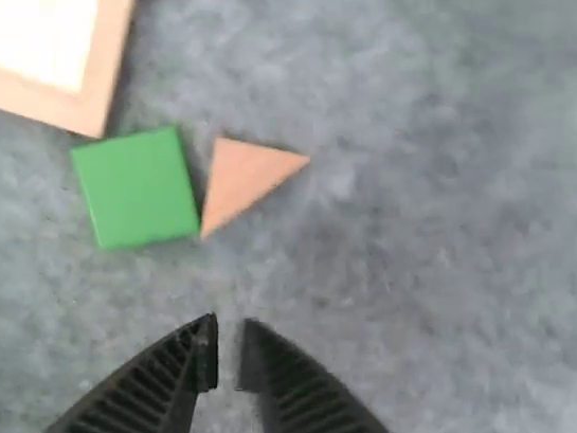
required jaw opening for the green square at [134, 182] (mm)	34
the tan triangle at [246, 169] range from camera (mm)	163
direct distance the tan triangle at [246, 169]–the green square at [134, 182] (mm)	38
